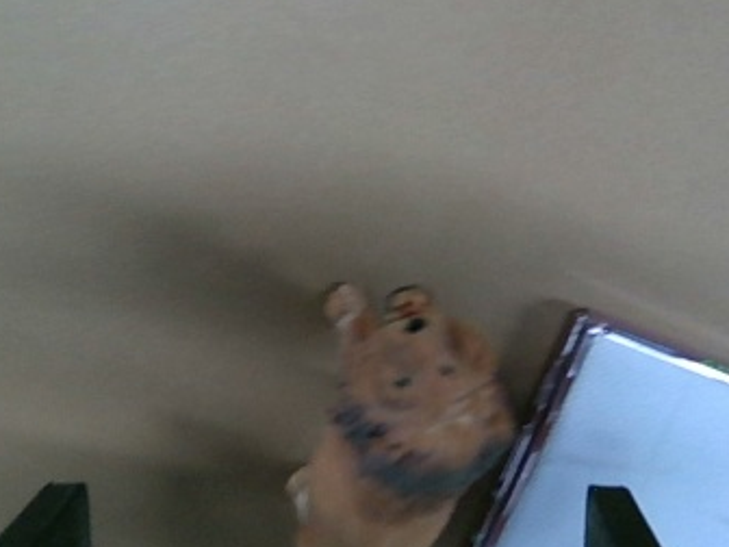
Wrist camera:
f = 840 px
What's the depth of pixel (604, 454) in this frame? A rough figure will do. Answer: The camera is 9 in from pixel (604, 454).
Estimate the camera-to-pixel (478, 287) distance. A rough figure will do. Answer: 9 in or so.
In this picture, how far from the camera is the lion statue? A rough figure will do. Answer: I'd estimate 7 in.
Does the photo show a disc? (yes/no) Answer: no
